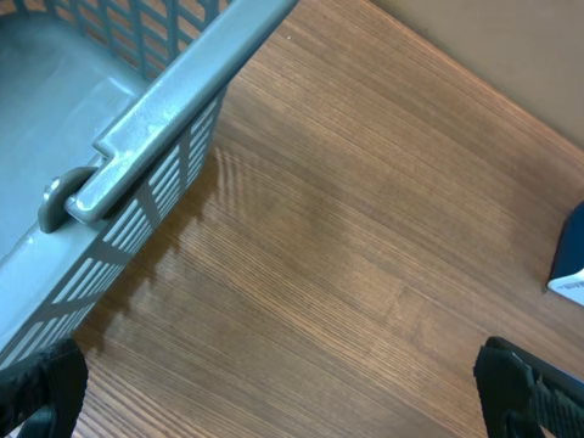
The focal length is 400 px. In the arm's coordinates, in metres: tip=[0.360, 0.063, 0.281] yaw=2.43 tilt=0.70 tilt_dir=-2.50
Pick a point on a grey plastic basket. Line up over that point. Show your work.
Grey plastic basket: at (18, 95)
Going straight down, the gripper lands at: (226, 323)
Error right in the image: about -0.198 m
Error up in the image: about 0.202 m
Image right, in the arm's axes = (cos(yaw), sin(yaw)) = (cos(2.43), sin(2.43)) = (-0.757, 0.653)
Image up, in the arm's axes = (-sin(yaw), cos(yaw)) = (-0.653, -0.757)
Move = error right * image right + error up * image up = -0.198 * (-0.757, 0.653) + 0.202 * (-0.653, -0.757) = (0.018, -0.282) m
Target = tip + move = (0.360, 0.063) + (0.018, -0.282) = (0.378, -0.219) m
Length of the move = sqrt(0.018^2 + (-0.282)^2) = 0.283 m
Lined up before the move (within 0.02 m)? 0.283 >= 0.02, so no
